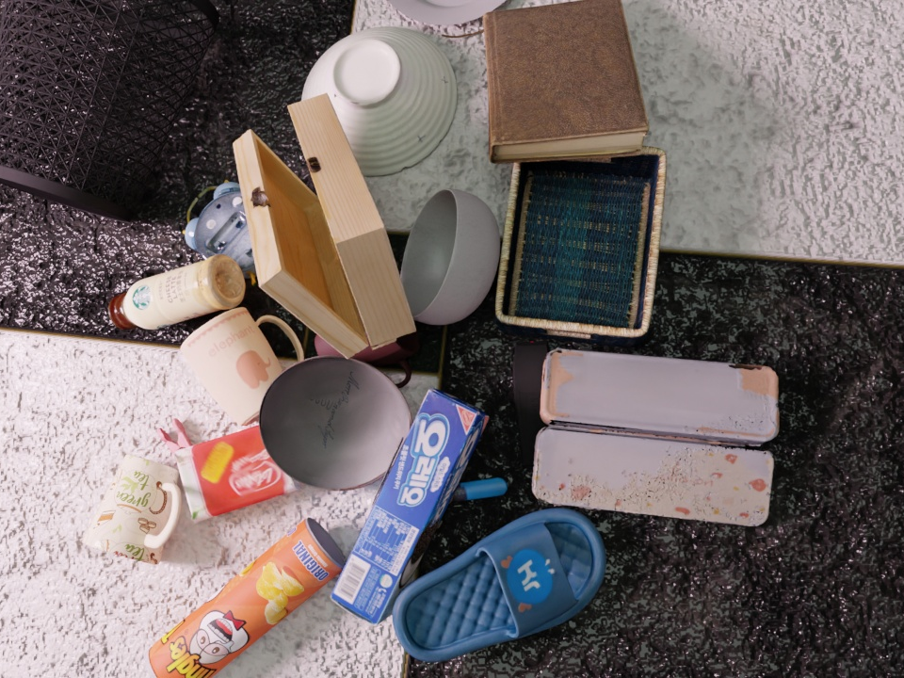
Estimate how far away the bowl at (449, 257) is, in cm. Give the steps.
Edge pixels: (449, 189), (449, 324)
True size ≈ 13.3 cm
Size in pixels = 324 - 189 = 135 px
Focal length ≈ 860 px
Distance = focal length * true size / size in pixels = 860 * 13.3 / 135 = 84.7 cm
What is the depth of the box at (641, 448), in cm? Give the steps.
Edge pixels: (535, 437), (773, 459)
True size ≈ 22.7 cm
Size in pixels = sqrt((773 - 535)^2 + (459 - 437)^2) = 239 px
Distance = focal length * true size / size in pixels = 860 * 22.7 / 239 = 81.7 cm
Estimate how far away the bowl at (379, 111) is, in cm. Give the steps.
Edge pixels: (335, 42), (427, 156)
True size ≈ 15.7 cm
Size in pixels = sqrt((427 - 335)^2 + (156 - 42)^2) = 146 px
Distance = focal length * true size / size in pixels = 860 * 15.7 / 146 = 92.5 cm
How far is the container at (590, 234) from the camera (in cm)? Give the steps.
Edge pixels: (582, 159), (582, 340)
True size ≈ 17.8 cm
Size in pixels = 340 - 159 = 181 px
Distance = focal length * true size / size in pixels = 860 * 17.8 / 181 = 84.6 cm
